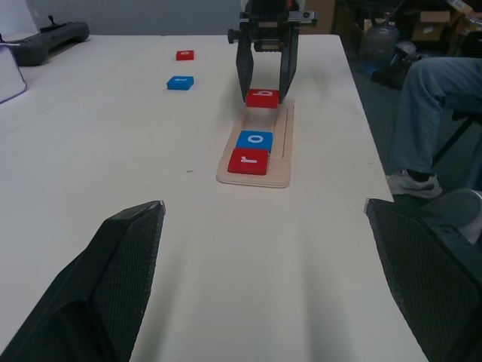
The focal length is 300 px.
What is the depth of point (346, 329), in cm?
15.3
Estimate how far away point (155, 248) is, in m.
0.09
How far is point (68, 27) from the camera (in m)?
0.63
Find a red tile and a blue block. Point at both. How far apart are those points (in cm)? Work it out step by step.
Red tile: at (248, 161), depth ≈ 26.2 cm
Blue block: at (258, 139), depth ≈ 29.2 cm
Offset across the image ≈ 2.6 cm
Depth offset = 29.2 - 26.2 = 3.0 cm
Distance = √(offset across the image² + depth offset²) = √(2.6² + 3.0²) = 4.0 cm
